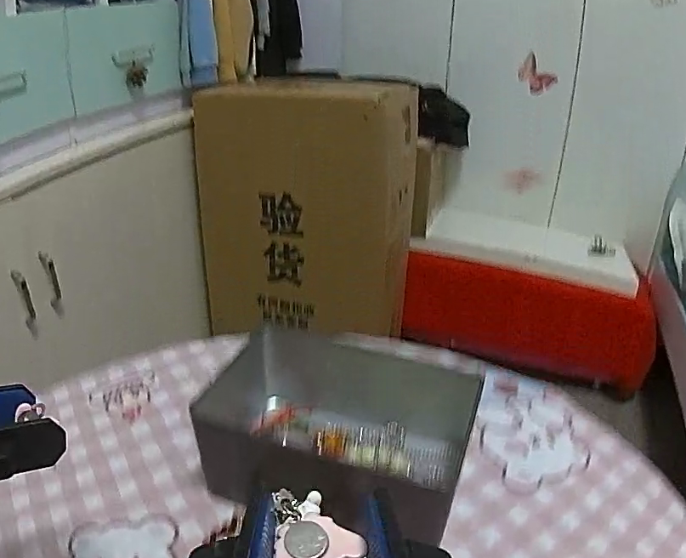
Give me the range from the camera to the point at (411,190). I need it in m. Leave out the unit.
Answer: 1.31
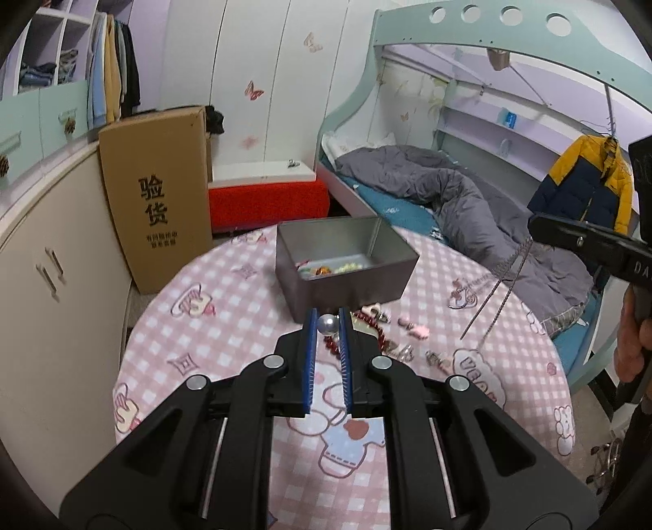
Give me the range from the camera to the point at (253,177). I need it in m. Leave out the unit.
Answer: 1.37
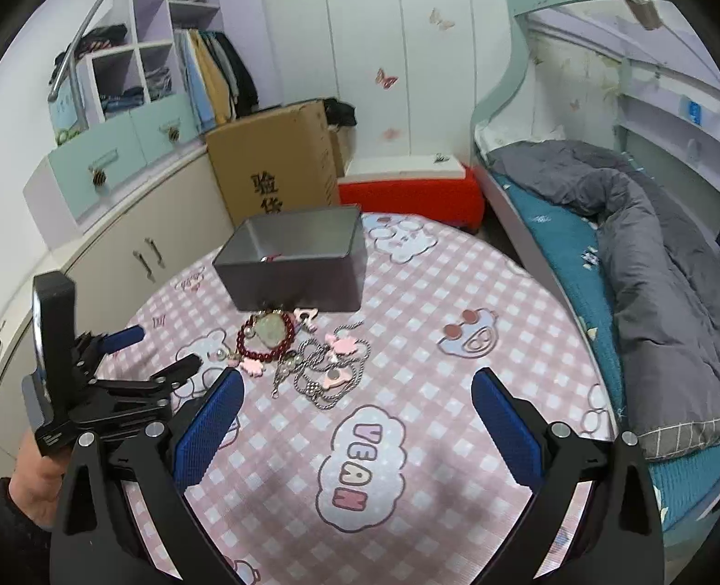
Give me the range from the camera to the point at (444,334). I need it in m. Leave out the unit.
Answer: 0.25
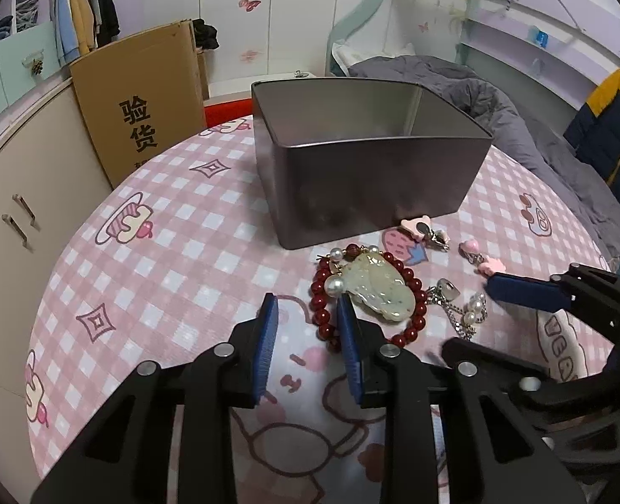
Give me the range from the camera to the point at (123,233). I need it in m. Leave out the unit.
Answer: 0.15
